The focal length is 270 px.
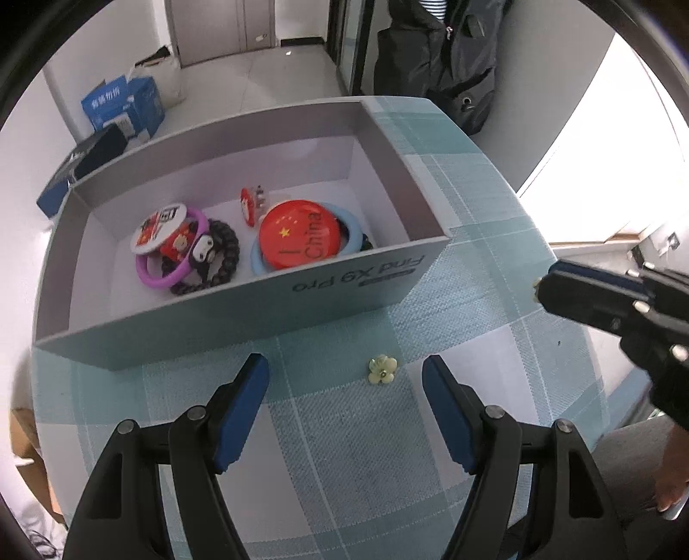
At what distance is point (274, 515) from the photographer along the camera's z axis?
9.2cm

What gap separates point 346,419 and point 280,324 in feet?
0.179

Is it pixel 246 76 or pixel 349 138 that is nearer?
pixel 349 138

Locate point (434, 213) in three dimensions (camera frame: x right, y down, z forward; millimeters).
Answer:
(32, -29, 88)

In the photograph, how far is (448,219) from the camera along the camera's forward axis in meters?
0.166

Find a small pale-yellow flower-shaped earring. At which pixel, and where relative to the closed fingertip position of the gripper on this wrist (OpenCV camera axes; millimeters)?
(382, 368), offset (18, 1, -9)

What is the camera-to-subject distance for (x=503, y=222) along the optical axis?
17.0cm

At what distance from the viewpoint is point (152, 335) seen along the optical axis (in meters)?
0.080

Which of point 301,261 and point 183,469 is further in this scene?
point 301,261

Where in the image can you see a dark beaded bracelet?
(228, 254)

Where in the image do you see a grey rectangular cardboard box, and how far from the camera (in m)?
(259, 315), 0.095 m

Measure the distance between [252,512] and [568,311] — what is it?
0.169m

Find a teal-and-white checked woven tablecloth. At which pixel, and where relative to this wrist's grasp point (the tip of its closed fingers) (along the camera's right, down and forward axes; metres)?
(452, 267), offset (0.066, -0.051, 0.021)

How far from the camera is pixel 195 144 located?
0.107 m

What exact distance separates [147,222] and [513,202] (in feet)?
0.886

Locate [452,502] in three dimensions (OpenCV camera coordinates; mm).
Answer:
(58, 111, 99)

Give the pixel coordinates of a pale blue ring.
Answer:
(351, 235)

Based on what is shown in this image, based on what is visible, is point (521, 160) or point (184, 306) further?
point (521, 160)

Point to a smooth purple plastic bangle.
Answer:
(170, 263)

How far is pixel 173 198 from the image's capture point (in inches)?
5.18

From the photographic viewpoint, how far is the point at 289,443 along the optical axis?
10.9 centimetres

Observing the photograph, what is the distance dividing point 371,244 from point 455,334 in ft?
0.221

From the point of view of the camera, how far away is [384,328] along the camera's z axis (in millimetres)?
135
